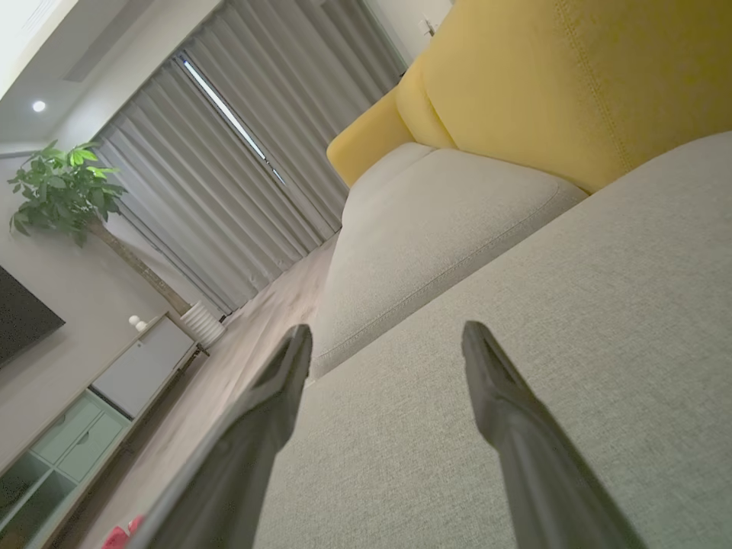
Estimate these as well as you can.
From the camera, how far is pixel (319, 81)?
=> Around 3.43 meters.
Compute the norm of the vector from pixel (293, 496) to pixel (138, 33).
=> Around 4.13 meters.
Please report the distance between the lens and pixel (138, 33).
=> Around 3.29 meters.
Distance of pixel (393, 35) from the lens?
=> Around 2.97 meters.
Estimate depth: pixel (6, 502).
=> Around 1.73 meters.
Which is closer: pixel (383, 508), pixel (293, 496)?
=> Pixel (383, 508).
